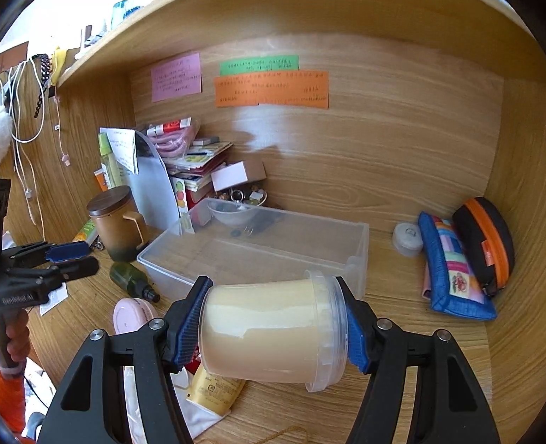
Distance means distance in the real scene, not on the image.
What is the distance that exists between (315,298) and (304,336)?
0.058 feet

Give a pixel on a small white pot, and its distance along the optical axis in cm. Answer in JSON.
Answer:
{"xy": [408, 239], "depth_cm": 31.7}

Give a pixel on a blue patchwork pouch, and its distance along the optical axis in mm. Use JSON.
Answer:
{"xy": [448, 267], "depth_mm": 210}

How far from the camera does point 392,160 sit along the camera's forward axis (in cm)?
31.1

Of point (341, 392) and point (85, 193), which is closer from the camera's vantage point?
point (341, 392)

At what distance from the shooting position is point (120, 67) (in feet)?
0.904

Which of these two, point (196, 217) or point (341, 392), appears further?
point (196, 217)

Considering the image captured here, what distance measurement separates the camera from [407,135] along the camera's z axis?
0.919 ft

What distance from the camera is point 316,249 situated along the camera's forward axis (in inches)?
12.49

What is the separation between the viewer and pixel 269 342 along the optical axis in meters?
0.080

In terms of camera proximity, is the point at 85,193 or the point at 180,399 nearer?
the point at 180,399

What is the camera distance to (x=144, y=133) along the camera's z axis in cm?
41.4

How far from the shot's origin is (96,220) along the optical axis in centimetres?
26.3

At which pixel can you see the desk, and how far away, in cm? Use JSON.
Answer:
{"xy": [437, 307], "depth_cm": 19.3}

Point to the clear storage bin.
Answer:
[257,246]

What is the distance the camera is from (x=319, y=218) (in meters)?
0.288

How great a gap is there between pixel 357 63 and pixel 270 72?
0.141m

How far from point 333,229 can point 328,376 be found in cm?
22.8

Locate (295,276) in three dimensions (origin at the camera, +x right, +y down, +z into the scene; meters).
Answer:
(0.032, 0.077, 0.302)

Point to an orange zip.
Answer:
(497, 239)

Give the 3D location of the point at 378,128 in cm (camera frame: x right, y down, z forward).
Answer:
(16.7, -14.8, 29.3)

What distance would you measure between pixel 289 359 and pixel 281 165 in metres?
0.351
